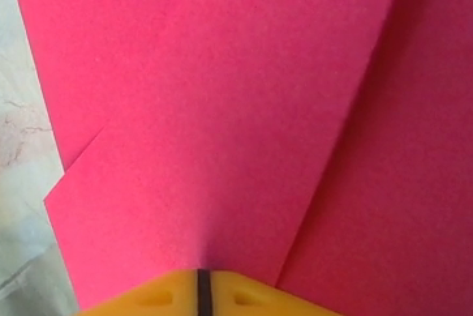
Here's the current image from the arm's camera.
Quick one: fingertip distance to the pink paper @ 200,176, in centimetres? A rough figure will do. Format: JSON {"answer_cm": 3}
